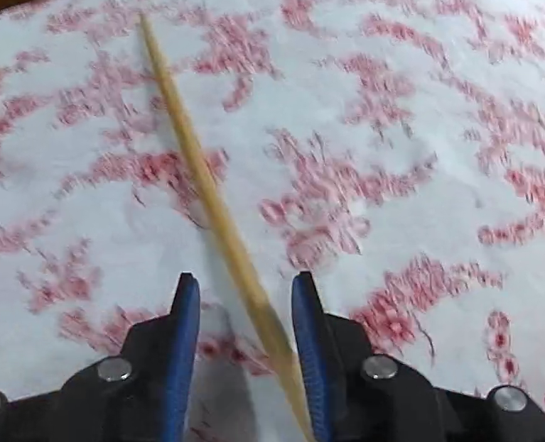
Prompt: need distance the surface at x=326, y=127 to the surface at x=358, y=357
Give it in centimeters. Number only.
Response: 12.1

Prompt: Based on this photo, what's the distance between the floral tablecloth at x=494, y=142 and the single chopstick at x=207, y=206 (centimeters)? Number only.
Response: 12.9

Prompt: Check if the surface at x=188, y=181 is closer to camera than the surface at x=487, y=282.
Response: No

